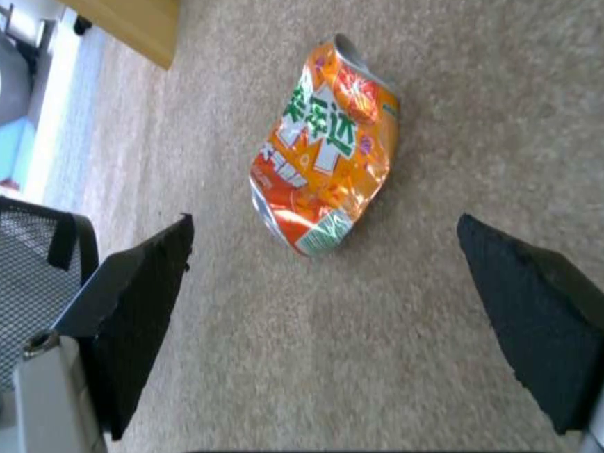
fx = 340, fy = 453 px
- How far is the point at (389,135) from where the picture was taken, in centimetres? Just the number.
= 19.7
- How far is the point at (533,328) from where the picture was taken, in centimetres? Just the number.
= 8.7
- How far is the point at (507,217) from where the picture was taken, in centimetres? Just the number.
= 16.7
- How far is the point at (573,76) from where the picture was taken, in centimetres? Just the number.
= 15.8
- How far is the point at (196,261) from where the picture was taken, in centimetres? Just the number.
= 38.6
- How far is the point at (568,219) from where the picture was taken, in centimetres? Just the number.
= 15.0
